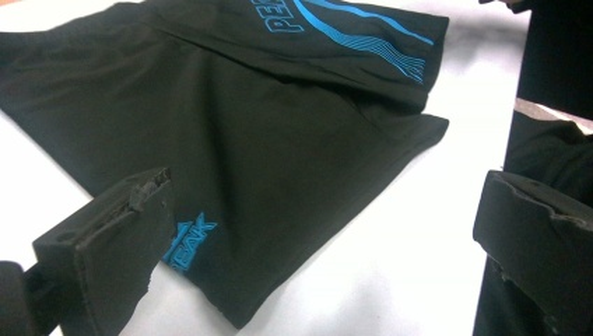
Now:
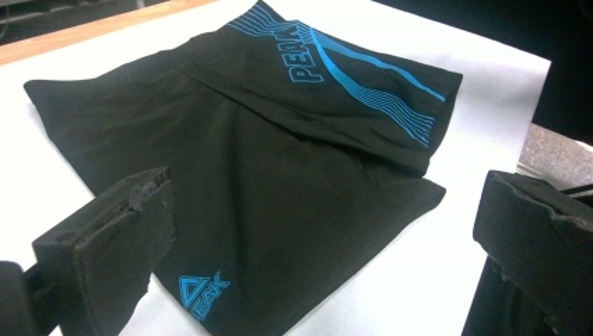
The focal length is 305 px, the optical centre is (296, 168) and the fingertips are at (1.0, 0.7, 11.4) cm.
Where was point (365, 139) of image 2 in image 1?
[356, 76]
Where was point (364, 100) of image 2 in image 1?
[350, 45]
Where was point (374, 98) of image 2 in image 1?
[360, 43]
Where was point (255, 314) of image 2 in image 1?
[251, 258]
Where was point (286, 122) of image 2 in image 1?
[266, 65]
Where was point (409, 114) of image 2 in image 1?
[398, 56]
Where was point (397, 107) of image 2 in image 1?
[387, 49]
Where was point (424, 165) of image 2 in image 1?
[422, 100]
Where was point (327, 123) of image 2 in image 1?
[314, 64]
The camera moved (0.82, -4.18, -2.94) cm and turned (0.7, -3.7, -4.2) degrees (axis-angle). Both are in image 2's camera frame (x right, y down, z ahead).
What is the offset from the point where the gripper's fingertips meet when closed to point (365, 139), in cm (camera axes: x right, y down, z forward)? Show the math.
In image 1: (356, 76)
Lens distortion: small
Without the rotation = (356, 76) rotated by (-0.7, 3.7, 4.2) degrees = (383, 84)
Shift in y = 84 - 139 = -55 px
Pixels from centre = 84 - 168 = -84 px
Depth = (focal length * move down - pixels from centre * move ahead) / shift = (305 * (-4.18) - (-84) * (-2.94)) / (-55) = (-1274.9 - 246.96) / (-55) = -1521.86 / (-55) = 27.7 cm
Right of the camera = (x - centre x) * depth / focal length = (365 - 296) * 27.7 / 305 = 6.3 cm
Down from the camera = (y - centre y) * depth / focal length = (139 - 168) * 27.7 / 305 = -2.6 cm
Offset = (right, down, depth) - fingertips = (6.3, -2.6, 27.7) - (1.0, 0.7, 11.4) = (5.3, -3.3, 16.3) cm
Between the fingers? no
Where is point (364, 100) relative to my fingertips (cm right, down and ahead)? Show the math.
In image 1: (350, 45)
Lens distortion: small
Without the rotation = (350, 45) rotated by (-0.7, 3.7, 4.2) degrees = (379, 53)
Shift in y = 53 - 100 = -47 px
Pixels from centre = 53 - 168 = -115 px
Depth = (focal length * move down - pixels from centre * move ahead) / shift = (305 * (-4.18) - (-115) * (-2.94)) / (-47) = (-1274.9 - 338.1) / (-47) = -1613 / (-47) = 34.3 cm
Right of the camera = (x - centre x) * depth / focal length = (364 - 296) * 34.3 / 305 = 7.6 cm
Down from the camera = (y - centre y) * depth / focal length = (100 - 168) * 34.3 / 305 = -7.6 cm
Offset = (right, down, depth) - fingertips = (7.6, -7.6, 34.3) - (1.0, 0.7, 11.4) = (6.6, -8.3, 22.9) cm
Between the fingers? no
